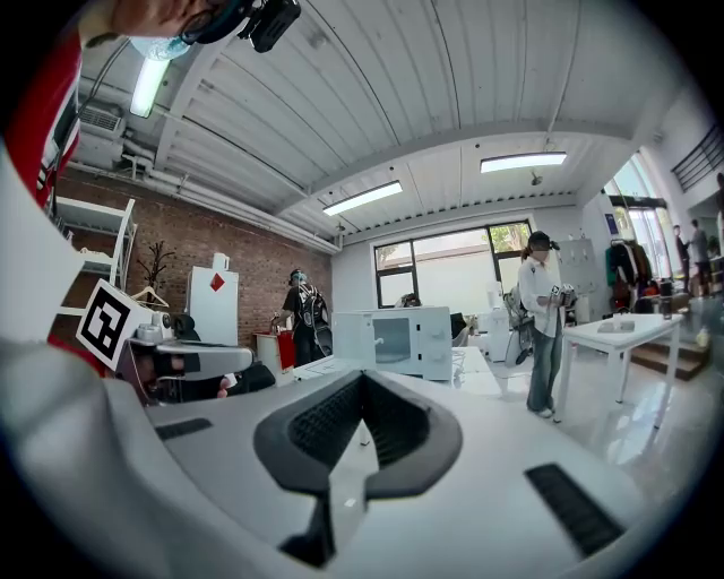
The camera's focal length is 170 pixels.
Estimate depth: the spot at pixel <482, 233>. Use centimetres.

Approx. 294 centimetres

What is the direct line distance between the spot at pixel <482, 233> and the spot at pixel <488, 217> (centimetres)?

Approx. 35 centimetres

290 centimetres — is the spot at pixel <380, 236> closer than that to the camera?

No

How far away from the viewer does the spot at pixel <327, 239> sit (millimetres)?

Approx. 4012 millimetres

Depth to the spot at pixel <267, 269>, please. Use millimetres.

Approx. 2673 millimetres

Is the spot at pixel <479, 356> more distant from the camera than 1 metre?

No

